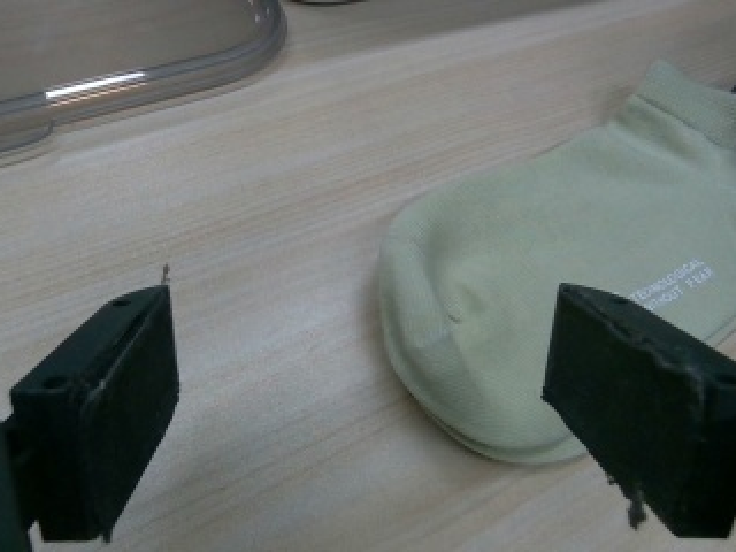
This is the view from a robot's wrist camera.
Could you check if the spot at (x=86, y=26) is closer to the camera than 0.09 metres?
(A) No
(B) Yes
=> A
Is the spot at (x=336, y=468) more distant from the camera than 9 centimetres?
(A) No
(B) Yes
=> B
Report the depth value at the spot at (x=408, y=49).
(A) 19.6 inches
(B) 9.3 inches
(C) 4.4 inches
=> B
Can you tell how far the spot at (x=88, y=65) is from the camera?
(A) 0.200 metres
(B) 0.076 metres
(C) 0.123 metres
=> A
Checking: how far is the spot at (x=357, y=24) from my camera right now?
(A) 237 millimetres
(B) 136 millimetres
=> A
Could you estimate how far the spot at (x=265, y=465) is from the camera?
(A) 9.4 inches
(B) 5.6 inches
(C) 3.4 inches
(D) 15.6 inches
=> B
